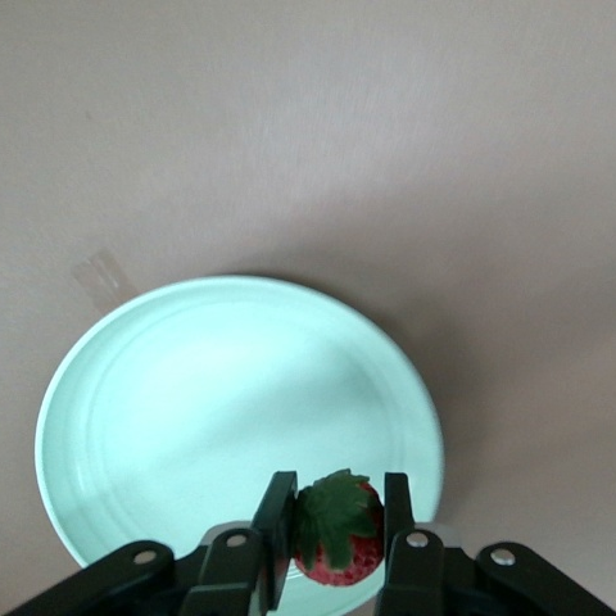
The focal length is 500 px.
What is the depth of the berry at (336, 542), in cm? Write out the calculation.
True size: about 3.1 cm
Edge pixels: (336, 471), (336, 585)
Size in pixels = 585 - 471 = 114 px
Distance from the camera = focal length * true size / size in pixels = 500 * 3.1 / 114 = 13.6 cm
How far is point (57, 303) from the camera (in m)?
0.249
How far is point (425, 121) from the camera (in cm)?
23.7
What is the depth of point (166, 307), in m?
0.236
